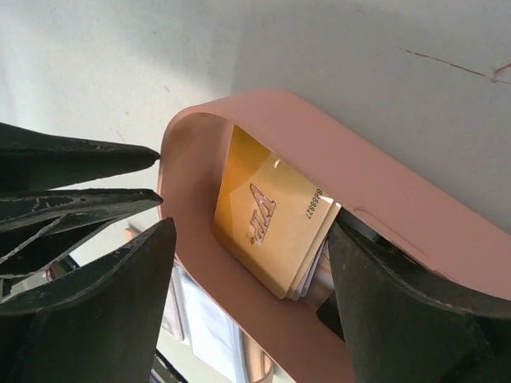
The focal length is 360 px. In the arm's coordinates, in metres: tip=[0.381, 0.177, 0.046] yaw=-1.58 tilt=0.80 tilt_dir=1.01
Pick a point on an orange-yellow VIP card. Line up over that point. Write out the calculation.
Orange-yellow VIP card: pixel (272, 209)
Where the gripper would land: (269, 213)
Gap right in the image ≈ 0.002 m
Gap up in the image ≈ 0.003 m
Image right, in the arm's axes = (cos(yaw), sin(yaw)) = (cos(-1.58), sin(-1.58)) = (-0.009, -1.000)
Image up, in the arm's axes = (-sin(yaw), cos(yaw)) = (1.000, -0.009)
Move = gap right * image right + gap up * image up = 0.002 * (-0.009, -1.000) + 0.003 * (1.000, -0.009) = (0.003, -0.002) m
Goal = tip + move = (0.381, 0.177) + (0.003, -0.002) = (0.384, 0.175) m
Length of the move = sqrt(0.003^2 + (-0.002)^2) = 0.004 m
Lined up already (within 0.02 m)? 0.004 < 0.02, so yes
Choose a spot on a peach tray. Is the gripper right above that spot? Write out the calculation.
Peach tray: pixel (460, 246)
Where the gripper would land: (269, 213)
Gap right in the image ≈ 0.074 m
Gap up in the image ≈ 0.024 m (measured parallel to the ground, though from here the point appears below the landing spot)
Image right, in the arm's axes = (cos(yaw), sin(yaw)) = (cos(-1.58), sin(-1.58)) = (-0.009, -1.000)
Image up, in the arm's axes = (-sin(yaw), cos(yaw)) = (1.000, -0.009)
Move = gap right * image right + gap up * image up = 0.074 * (-0.009, -1.000) + 0.024 * (1.000, -0.009) = (0.023, -0.074) m
Goal = tip + move = (0.381, 0.177) + (0.023, -0.074) = (0.404, 0.103) m
Length of the move = sqrt(0.023^2 + (-0.074)^2) = 0.077 m
Lined up (within 0.02 m)? 0.077 >= 0.02, so no
